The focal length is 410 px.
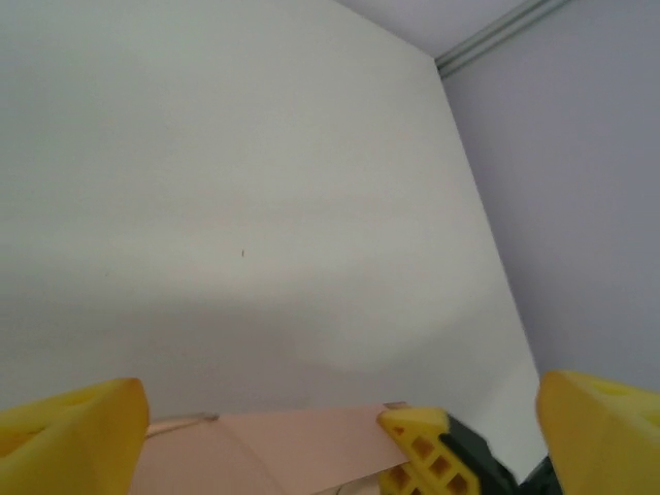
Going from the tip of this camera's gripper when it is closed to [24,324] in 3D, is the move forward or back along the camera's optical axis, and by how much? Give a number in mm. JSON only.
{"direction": "forward", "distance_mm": 95}

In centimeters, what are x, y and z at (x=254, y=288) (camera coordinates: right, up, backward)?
(-5.3, -3.0, -29.5)

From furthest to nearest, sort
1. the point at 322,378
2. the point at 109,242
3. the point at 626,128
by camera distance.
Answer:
the point at 626,128 > the point at 322,378 > the point at 109,242

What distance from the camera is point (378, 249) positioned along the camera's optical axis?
43.3cm

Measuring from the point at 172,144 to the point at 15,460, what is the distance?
0.246 meters

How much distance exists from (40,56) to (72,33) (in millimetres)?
29

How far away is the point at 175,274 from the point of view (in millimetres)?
252

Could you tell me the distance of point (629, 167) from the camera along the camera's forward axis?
2.104 ft

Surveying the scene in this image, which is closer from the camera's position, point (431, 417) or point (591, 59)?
point (431, 417)

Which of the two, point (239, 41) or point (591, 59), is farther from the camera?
point (591, 59)

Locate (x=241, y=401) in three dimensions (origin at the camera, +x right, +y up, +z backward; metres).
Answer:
(-0.055, -0.100, -0.262)

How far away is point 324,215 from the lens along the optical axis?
0.379 m

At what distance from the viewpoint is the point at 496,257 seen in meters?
0.706

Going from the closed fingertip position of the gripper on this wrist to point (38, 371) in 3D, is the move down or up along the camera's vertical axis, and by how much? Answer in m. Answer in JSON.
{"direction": "down", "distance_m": 0.024}

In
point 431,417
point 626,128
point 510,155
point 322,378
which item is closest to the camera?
point 431,417

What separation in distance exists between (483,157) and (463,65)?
0.604 feet

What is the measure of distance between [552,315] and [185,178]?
2.291 ft

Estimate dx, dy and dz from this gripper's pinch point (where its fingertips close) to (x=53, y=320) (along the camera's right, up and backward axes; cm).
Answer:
(-13.7, -0.1, -10.4)

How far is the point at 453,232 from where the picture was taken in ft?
1.949

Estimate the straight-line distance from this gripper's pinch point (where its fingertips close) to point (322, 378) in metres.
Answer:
0.238

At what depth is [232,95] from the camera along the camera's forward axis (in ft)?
1.088

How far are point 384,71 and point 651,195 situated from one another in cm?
46.3

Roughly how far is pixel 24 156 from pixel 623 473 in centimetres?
26.3

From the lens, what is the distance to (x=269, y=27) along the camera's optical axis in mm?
396

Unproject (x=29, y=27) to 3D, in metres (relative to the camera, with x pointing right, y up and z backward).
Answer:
(-0.168, 0.124, -0.226)

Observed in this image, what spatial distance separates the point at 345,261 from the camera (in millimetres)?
384
